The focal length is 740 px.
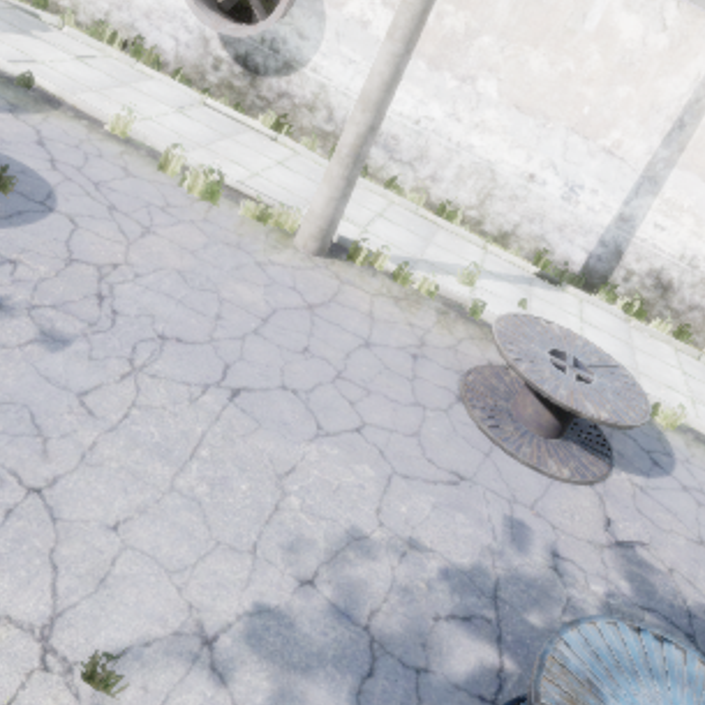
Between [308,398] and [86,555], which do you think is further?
[308,398]

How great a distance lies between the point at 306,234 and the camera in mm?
10257

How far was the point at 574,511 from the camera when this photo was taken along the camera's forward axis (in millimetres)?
7812

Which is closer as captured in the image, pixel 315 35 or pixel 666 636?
pixel 666 636

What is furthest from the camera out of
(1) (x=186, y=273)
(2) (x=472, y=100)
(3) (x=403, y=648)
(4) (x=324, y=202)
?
(2) (x=472, y=100)

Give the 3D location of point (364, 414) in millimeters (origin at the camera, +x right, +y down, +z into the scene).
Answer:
(154, 601, 7755)

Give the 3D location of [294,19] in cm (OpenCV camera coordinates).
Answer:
(-106, -629, 1345)

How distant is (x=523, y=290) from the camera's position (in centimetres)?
1269

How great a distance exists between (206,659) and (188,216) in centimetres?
626

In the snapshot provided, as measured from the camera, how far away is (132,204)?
31.2ft

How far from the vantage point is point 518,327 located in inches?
352

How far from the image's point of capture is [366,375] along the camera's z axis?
839 cm

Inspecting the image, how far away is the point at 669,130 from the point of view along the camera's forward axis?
12.5m

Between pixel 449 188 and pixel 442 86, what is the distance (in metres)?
1.94

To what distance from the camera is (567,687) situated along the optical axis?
4.65m

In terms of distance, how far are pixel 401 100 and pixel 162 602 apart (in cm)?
1075

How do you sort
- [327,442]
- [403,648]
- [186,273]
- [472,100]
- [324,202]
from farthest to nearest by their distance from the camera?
[472,100] → [324,202] → [186,273] → [327,442] → [403,648]

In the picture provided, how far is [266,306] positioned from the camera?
8764mm

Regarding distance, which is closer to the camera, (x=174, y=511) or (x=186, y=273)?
(x=174, y=511)

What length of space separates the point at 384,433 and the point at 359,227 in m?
5.21

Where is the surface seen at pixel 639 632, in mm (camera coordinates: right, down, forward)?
(2047, 1948, 5299)

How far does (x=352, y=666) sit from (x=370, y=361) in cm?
392

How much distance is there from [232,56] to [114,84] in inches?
95.4
